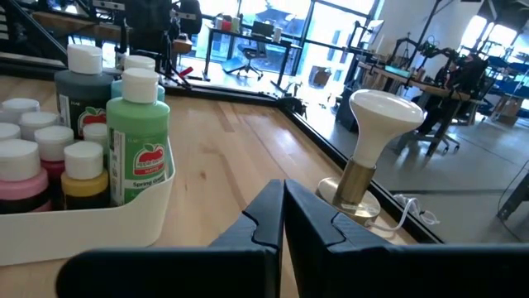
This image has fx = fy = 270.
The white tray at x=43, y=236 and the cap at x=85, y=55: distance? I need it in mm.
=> about 159mm
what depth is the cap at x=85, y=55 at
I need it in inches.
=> about 9.6in
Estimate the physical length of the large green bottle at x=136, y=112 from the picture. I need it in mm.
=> about 108mm
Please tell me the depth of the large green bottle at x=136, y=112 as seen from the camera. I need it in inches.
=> about 8.3in
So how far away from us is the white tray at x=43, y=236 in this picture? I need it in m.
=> about 0.216m
